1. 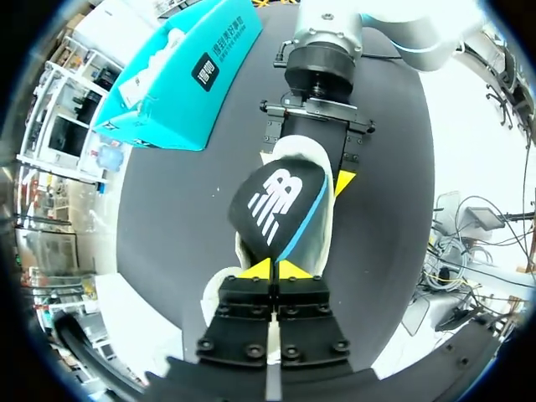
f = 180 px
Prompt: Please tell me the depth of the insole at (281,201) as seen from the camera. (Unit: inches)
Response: Approx. 4.8 in.

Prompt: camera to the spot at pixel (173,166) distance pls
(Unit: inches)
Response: Approx. 12.5 in.

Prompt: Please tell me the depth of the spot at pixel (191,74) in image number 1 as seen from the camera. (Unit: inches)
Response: Approx. 8.0 in.

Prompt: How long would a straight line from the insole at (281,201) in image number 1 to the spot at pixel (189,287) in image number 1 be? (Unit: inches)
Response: Approx. 11.0 in.

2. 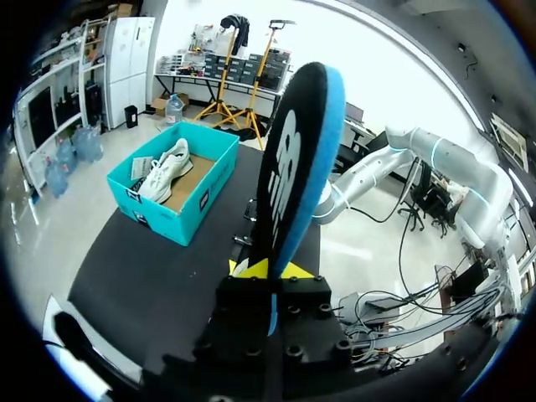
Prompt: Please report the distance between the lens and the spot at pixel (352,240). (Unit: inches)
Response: Approx. 67.5 in.

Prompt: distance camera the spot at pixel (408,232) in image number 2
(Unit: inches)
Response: Approx. 83.2 in.

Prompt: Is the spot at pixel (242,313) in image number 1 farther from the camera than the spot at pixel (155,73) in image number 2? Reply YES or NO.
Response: NO.

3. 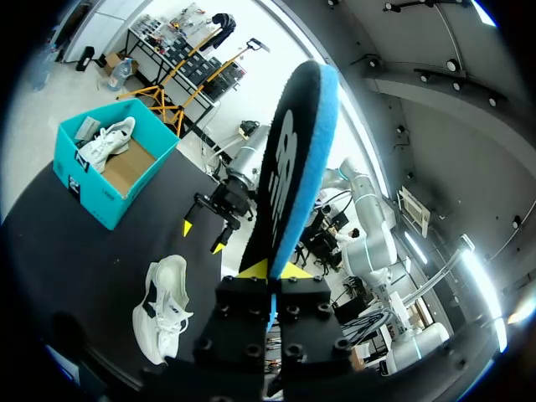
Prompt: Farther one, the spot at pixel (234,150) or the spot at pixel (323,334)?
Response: The spot at pixel (234,150).

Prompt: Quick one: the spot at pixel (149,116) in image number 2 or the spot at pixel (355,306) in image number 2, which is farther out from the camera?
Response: The spot at pixel (149,116) in image number 2.

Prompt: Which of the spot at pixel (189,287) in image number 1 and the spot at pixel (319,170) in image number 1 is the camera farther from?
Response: The spot at pixel (189,287) in image number 1.

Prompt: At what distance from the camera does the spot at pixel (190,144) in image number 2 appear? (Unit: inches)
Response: Approx. 27.0 in.

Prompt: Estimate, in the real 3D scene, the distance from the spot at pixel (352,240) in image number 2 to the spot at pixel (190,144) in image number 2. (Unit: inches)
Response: Approx. 68.4 in.

